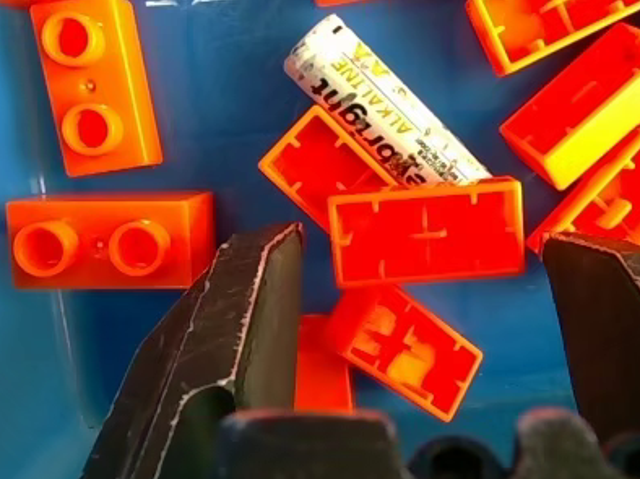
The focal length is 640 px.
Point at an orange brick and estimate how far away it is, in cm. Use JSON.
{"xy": [424, 234], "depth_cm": 11.5}
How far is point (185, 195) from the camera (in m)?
0.121
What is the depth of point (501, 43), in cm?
12.3
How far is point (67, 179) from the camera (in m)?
0.128
